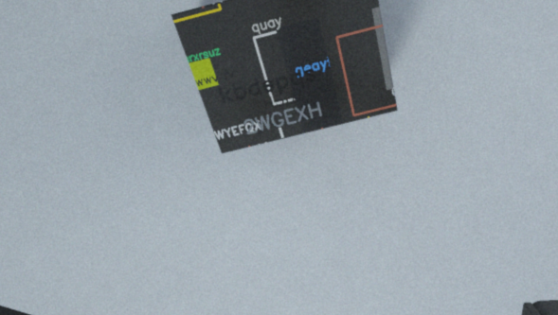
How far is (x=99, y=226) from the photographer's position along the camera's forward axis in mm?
279

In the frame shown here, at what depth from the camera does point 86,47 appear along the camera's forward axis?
0.785ft

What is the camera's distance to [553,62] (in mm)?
224

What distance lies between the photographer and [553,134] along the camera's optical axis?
238 mm

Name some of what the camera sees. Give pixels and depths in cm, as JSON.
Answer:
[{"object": "box", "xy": [290, 58], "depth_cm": 18.5}]

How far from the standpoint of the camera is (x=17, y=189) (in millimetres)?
272

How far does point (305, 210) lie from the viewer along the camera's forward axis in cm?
26.6

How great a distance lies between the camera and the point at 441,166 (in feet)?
0.82

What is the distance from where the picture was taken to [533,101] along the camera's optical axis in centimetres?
23.2

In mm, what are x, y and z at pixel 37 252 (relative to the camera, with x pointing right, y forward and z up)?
(-156, 288, -63)
